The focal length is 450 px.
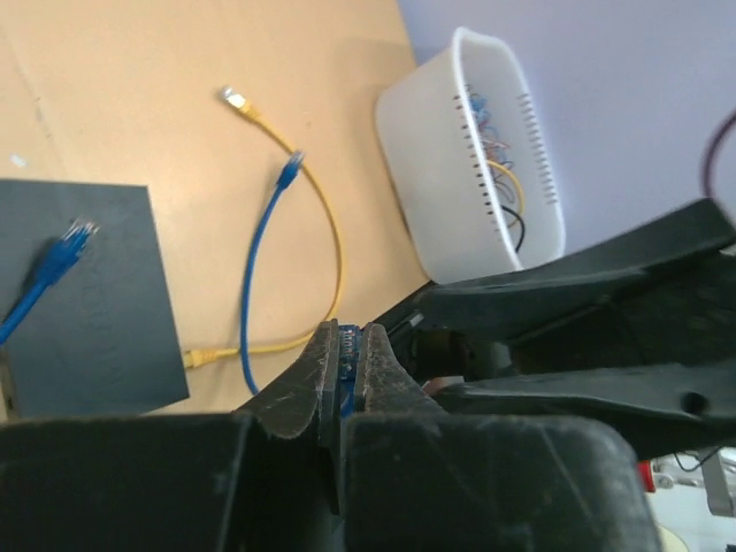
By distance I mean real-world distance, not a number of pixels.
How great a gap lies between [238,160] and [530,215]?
20.10 inches

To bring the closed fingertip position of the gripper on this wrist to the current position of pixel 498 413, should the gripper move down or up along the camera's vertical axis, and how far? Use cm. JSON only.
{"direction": "down", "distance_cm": 2.5}

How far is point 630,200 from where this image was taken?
2.253 feet

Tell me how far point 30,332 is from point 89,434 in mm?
283

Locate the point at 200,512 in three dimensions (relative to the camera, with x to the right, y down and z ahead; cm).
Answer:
(-1.3, 1.8, 3.4)

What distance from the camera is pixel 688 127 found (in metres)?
0.619

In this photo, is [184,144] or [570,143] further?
[570,143]

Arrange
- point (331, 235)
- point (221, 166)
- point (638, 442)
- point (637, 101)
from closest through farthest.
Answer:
point (638, 442), point (221, 166), point (331, 235), point (637, 101)

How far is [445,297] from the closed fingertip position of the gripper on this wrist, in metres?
0.035

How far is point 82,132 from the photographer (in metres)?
0.317

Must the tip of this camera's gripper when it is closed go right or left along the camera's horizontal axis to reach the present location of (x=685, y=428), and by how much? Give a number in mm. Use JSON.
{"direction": "right", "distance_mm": 110}

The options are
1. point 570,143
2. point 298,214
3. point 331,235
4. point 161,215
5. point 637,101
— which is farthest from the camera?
point 570,143

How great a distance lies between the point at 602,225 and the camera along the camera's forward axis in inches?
28.34

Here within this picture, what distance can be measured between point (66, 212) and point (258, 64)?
26.9 centimetres

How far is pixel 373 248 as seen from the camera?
569 millimetres

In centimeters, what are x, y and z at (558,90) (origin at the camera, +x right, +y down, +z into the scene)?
(28.9, -29.7, 69.0)

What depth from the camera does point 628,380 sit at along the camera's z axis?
0.145m

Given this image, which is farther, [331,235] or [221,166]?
[331,235]

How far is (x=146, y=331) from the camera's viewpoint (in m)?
0.307

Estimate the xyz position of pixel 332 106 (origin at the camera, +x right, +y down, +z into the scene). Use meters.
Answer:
(-0.047, -0.217, 0.553)

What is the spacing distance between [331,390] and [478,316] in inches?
3.87

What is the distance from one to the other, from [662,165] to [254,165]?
22.88 inches

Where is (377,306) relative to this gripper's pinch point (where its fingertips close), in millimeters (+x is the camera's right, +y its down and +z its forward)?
(14, 13, 406)

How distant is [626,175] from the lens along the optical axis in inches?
26.71

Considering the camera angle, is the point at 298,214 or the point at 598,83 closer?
the point at 298,214

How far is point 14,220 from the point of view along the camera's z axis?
258 millimetres

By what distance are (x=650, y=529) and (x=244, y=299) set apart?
0.395 m
